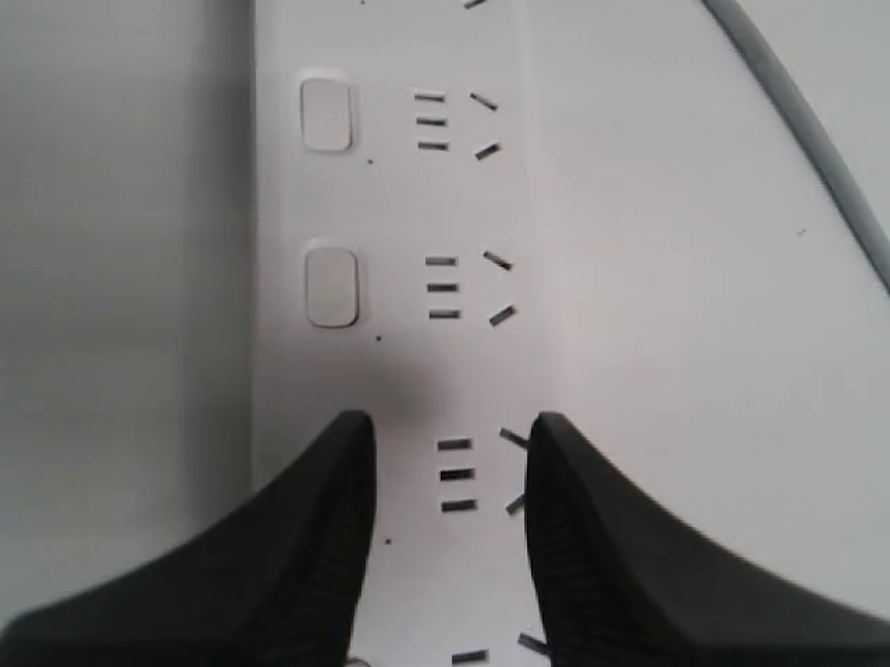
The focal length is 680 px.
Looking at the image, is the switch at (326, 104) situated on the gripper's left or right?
left
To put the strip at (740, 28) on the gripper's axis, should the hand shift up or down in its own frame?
up
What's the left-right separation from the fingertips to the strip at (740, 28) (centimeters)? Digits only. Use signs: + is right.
10.4
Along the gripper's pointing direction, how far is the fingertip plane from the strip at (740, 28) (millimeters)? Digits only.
158
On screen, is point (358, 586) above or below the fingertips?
below
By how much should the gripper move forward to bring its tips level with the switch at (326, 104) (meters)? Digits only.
0.067
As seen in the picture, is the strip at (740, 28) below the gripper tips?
no
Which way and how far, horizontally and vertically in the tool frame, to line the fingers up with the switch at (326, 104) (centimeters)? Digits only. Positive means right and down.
[-2.8, -6.1]
